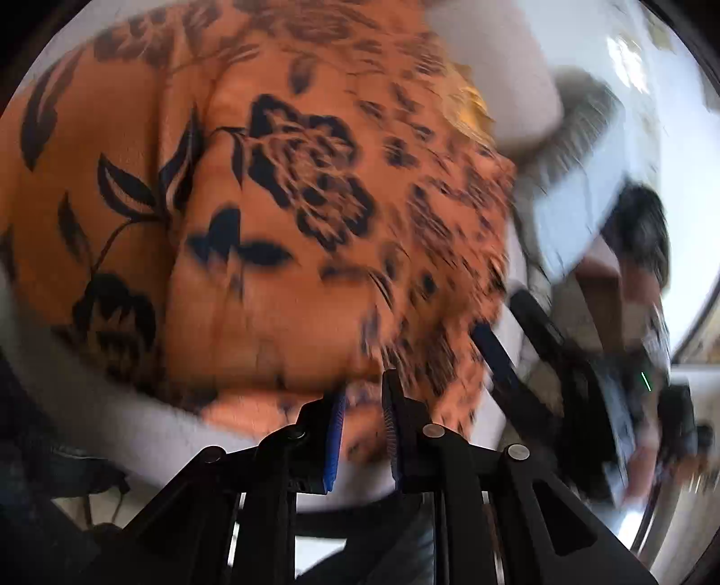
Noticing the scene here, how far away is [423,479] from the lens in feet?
0.21

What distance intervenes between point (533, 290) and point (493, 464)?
0.76 meters

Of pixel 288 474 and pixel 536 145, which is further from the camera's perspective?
pixel 536 145

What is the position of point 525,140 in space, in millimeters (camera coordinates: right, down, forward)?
(428, -423, 529)

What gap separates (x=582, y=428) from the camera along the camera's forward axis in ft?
0.48

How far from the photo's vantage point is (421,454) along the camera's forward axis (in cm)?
7.0

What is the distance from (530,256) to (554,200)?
16.2 cm

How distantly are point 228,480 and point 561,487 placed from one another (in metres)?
0.09

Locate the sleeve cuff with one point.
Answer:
[360, 400]

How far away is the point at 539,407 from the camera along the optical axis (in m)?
0.15

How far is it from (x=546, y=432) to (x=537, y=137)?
74.2cm

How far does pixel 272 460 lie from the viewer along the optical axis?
0.06 m

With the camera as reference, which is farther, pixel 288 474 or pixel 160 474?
pixel 160 474

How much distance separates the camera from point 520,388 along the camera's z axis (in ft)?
0.53

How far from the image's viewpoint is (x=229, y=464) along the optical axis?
62 mm

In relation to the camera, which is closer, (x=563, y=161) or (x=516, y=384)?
(x=516, y=384)

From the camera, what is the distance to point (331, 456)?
0.07 metres

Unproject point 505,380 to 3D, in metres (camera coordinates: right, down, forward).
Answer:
(0.099, 0.051, 0.165)
